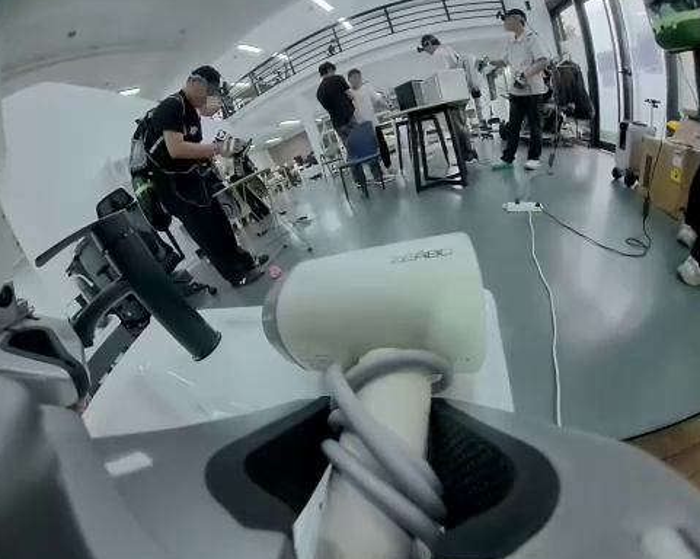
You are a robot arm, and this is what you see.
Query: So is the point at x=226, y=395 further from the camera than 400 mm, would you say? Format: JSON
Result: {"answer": false}
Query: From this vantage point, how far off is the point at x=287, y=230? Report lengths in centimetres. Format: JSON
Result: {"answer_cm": 234.5}
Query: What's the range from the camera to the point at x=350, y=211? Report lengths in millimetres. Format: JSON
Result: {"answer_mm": 2098}
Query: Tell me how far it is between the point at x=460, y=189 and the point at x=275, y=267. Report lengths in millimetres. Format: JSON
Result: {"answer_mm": 1609}
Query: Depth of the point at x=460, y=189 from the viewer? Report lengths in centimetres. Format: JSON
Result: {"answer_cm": 165.9}
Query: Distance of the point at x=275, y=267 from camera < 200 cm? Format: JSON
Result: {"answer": true}
